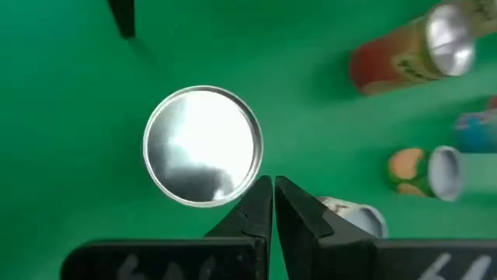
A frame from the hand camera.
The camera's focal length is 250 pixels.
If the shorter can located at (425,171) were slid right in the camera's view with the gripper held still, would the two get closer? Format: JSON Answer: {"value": "no"}
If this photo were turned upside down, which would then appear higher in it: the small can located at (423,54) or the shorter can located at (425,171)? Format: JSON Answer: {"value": "the shorter can"}
